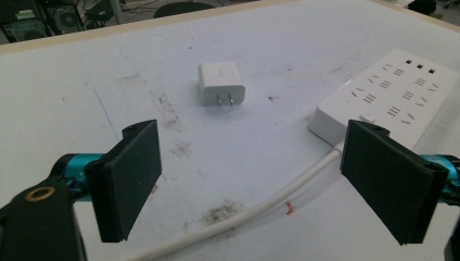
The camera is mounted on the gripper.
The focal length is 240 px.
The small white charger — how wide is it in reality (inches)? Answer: 1.7 inches.
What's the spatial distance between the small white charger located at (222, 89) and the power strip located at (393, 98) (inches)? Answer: 7.2 inches.
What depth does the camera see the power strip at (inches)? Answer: 9.8 inches.
